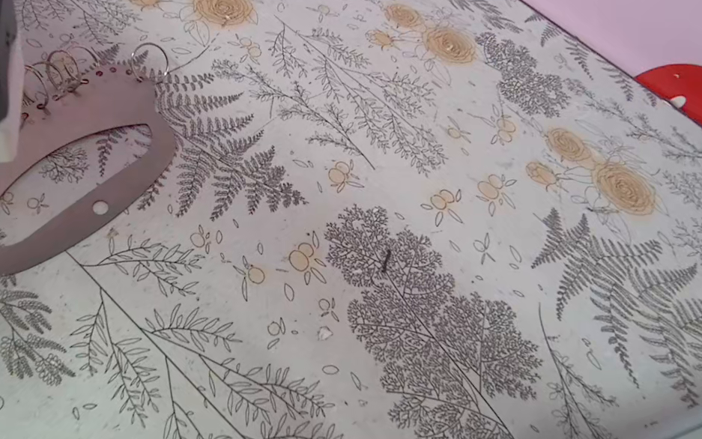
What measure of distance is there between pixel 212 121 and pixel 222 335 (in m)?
0.124

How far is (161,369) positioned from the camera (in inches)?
8.14

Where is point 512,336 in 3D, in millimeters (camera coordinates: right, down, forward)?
(76, 54, 276)

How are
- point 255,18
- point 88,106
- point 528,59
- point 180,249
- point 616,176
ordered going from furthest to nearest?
point 528,59, point 616,176, point 255,18, point 88,106, point 180,249

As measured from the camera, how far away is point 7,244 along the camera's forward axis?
0.209 meters

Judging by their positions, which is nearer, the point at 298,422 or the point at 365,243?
the point at 298,422

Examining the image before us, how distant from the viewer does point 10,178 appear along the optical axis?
0.736 feet

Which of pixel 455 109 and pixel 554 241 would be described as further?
pixel 455 109

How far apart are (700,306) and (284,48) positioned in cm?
28.3

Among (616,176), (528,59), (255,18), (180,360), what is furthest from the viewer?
(528,59)

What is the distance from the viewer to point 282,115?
12.10 inches

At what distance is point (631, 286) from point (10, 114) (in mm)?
322

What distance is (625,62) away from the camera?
48.1 cm

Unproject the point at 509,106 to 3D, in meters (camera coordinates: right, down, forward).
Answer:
(0.105, -0.075, 0.379)

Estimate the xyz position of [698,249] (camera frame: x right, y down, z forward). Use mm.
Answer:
(204, 15, 356)

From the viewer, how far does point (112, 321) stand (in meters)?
0.209

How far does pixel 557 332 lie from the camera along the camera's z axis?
287mm

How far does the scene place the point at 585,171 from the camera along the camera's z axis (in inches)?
14.34

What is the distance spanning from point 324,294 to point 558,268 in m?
0.139

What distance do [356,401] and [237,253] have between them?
0.085 metres

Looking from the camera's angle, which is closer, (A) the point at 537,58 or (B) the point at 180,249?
(B) the point at 180,249

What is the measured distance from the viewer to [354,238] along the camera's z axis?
0.276 metres

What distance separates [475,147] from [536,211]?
0.052 m
